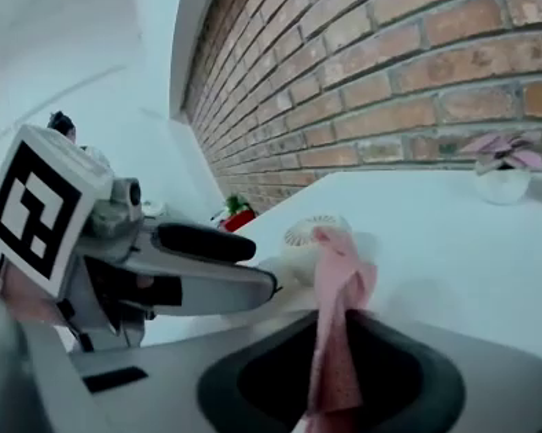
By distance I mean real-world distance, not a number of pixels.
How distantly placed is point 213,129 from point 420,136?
3.975ft

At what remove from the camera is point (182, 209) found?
209.0cm

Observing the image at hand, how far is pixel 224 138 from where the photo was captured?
1.134 meters

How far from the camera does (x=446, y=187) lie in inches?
8.10

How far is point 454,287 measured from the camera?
0.105m

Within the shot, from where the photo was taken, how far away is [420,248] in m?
0.156

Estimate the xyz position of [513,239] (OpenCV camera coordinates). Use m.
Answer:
(0.194, 0.023, 0.095)

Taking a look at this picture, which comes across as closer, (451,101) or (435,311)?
(435,311)

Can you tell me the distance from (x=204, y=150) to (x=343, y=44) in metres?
1.691

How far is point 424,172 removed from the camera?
271mm

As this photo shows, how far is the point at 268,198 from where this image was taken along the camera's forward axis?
1.005 metres

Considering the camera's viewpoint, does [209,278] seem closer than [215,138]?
Yes

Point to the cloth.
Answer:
[333, 367]

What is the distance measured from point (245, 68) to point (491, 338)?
81.1cm

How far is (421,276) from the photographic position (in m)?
0.131

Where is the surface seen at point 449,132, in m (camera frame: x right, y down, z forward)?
(0.251, -0.125, 0.213)

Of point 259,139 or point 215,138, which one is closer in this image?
point 259,139

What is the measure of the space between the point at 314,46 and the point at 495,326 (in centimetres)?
50.7
